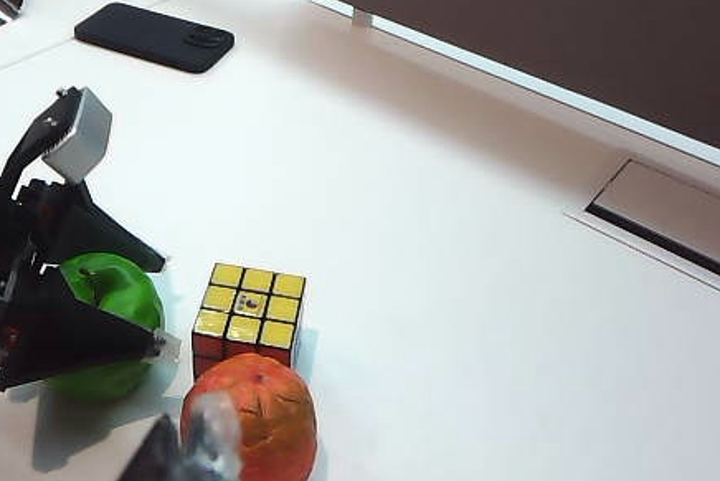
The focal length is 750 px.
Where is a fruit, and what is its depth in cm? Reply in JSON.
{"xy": [270, 394], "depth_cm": 37.6}
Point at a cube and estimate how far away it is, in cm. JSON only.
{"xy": [251, 304], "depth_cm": 43.7}
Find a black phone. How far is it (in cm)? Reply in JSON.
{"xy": [149, 35], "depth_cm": 79.5}
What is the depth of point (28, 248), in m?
0.405
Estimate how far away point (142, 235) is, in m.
0.567
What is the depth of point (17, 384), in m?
0.381
